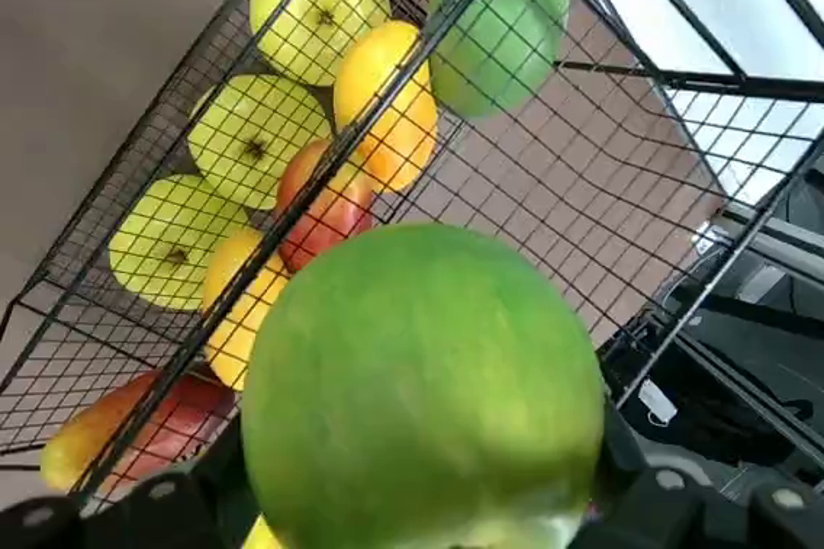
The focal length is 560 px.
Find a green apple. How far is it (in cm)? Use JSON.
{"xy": [177, 233], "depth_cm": 43.8}
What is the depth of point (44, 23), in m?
0.455
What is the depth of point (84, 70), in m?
0.471
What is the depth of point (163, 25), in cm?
47.9
